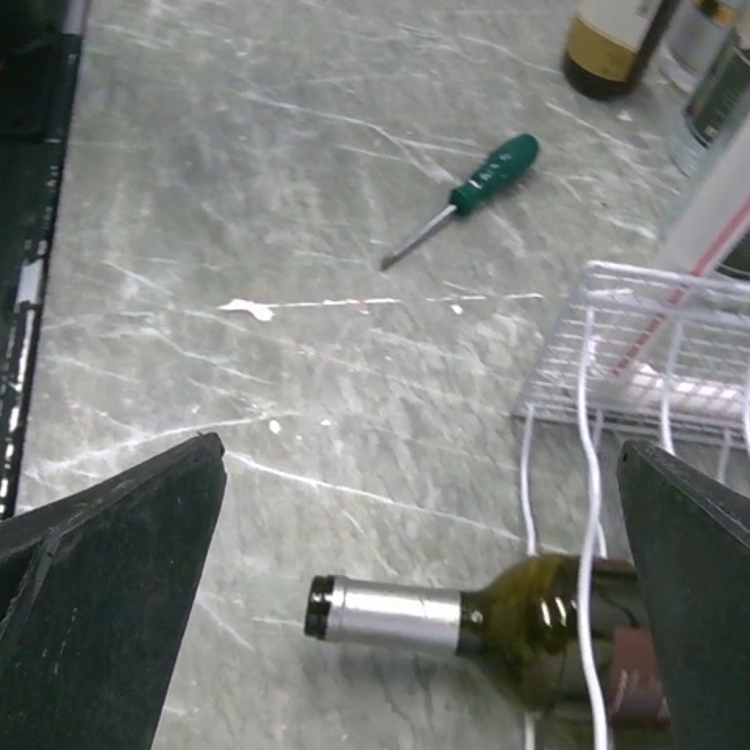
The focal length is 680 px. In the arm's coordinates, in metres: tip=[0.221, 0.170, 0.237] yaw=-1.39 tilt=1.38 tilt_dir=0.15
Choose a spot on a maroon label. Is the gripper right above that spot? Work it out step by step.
Maroon label: at (636, 694)
Going straight down, the gripper lands at: (368, 605)
Error right in the picture ≈ 0.113 m
Error up in the picture ≈ -0.036 m
Picture right, in the arm's axes = (cos(yaw), sin(yaw)) = (cos(-1.39), sin(-1.39)) = (0.180, -0.984)
Picture up, in the arm's axes = (-sin(yaw), cos(yaw)) = (0.984, 0.180)
Move = error right × picture right + error up × picture up = 0.113 × (0.180, -0.984) + (-0.036) × (0.984, 0.180) = (-0.015, -0.118) m
Goal = tip + move = (0.221, 0.170) + (-0.015, -0.118) = (0.206, 0.052) m
Distance to move = √((-0.015)² + (-0.118)²) = 0.119 m
Lined up (within 0.02 m)? 0.119 ≥ 0.02, so no
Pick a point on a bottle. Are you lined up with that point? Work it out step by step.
Bottle: at (507, 624)
Going straight down, the gripper lands at: (368, 605)
Error right in the picture ≈ 0.062 m
Error up in the picture ≈ -0.007 m
Picture right, in the arm's axes = (cos(yaw), sin(yaw)) = (cos(-1.39), sin(-1.39)) = (0.180, -0.984)
Picture up, in the arm's axes = (-sin(yaw), cos(yaw)) = (0.984, 0.180)
Move = error right × picture right + error up × picture up = 0.062 × (0.180, -0.984) + (-0.007) × (0.984, 0.180) = (0.004, -0.062) m
Goal = tip + move = (0.221, 0.170) + (0.004, -0.062) = (0.225, 0.108) m
Distance to move = √(0.004² + (-0.062)²) = 0.062 m
Lined up (within 0.02 m)? 0.062 ≥ 0.02, so no
